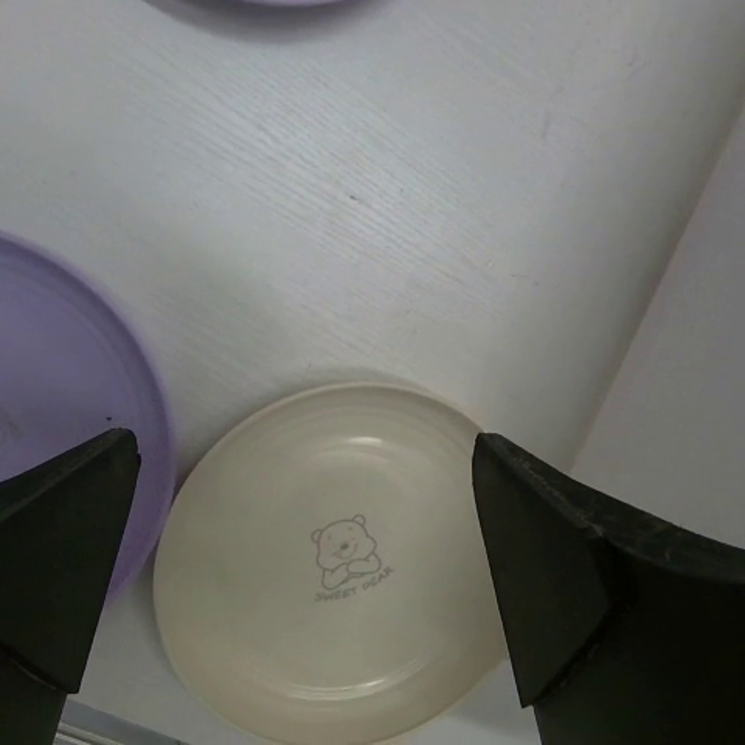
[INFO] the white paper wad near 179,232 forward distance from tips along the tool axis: Can't see any white paper wad
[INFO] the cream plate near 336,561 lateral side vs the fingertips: Right
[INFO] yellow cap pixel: Yellow cap not visible
